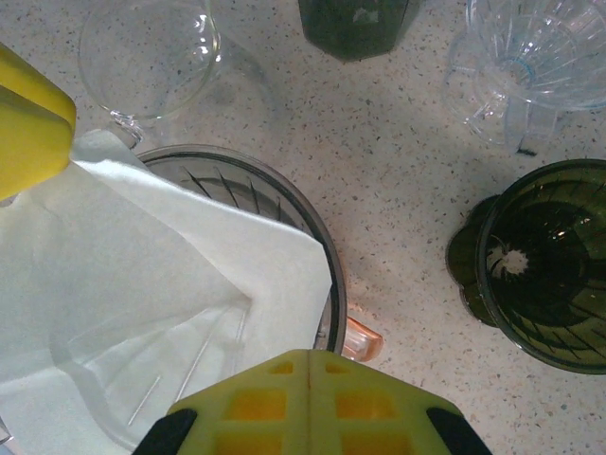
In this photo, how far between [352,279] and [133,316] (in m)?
0.171

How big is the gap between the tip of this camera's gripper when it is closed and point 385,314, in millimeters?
189

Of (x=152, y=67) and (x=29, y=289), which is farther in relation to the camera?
(x=152, y=67)

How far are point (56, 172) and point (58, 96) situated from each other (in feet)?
0.108

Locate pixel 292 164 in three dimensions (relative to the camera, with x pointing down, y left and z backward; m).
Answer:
(-0.051, 0.009, -0.286)

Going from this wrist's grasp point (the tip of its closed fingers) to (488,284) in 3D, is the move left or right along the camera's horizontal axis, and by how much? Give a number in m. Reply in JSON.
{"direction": "right", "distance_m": 0.092}

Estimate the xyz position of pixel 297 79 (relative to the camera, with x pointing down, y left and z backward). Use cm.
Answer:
(-11.9, 0.5, -29.1)

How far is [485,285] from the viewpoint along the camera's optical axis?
0.613ft

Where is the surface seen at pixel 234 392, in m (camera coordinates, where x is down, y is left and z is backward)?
(0.030, 0.013, -0.070)

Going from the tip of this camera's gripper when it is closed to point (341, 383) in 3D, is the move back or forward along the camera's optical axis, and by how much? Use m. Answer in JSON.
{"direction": "back", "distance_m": 0.021}

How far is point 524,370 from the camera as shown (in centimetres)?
25.7

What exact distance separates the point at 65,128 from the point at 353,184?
205 millimetres

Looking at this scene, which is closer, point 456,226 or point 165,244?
point 165,244

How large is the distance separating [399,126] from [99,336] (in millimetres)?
237

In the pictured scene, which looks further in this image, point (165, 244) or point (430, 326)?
point (430, 326)

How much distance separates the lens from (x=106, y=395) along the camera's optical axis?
0.431 feet

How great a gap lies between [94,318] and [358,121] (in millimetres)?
223

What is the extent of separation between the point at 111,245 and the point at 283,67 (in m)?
0.219

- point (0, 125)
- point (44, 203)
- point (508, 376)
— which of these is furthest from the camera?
point (508, 376)

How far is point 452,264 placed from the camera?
0.261 m

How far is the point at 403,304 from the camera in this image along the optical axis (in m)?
0.270

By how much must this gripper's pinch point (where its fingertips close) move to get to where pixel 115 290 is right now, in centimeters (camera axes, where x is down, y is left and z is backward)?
(-1.4, 6.9, -3.8)

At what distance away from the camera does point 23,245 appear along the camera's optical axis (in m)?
0.115

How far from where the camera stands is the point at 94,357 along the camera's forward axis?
0.132 meters

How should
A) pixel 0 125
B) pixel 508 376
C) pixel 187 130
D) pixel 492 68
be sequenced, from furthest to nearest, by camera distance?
pixel 187 130, pixel 508 376, pixel 492 68, pixel 0 125

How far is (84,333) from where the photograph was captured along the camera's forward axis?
5.14 inches

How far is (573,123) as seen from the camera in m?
0.265
